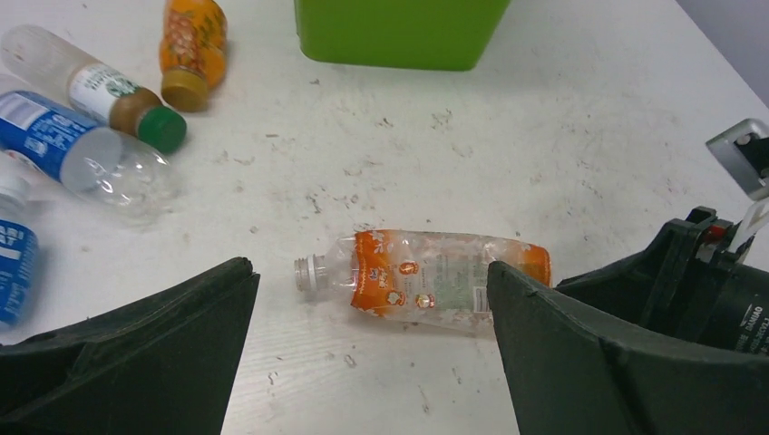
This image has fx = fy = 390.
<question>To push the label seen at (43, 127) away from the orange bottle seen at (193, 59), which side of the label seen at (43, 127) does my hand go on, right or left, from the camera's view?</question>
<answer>Right.</answer>
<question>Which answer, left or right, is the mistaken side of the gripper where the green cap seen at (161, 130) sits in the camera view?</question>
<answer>Right.</answer>
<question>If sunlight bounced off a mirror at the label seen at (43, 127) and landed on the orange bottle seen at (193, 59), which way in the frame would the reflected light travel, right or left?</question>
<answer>Right.</answer>
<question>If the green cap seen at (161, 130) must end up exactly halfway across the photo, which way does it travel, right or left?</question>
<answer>Right.</answer>
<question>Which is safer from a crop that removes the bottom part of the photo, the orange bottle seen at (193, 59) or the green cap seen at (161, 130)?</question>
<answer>The orange bottle.</answer>
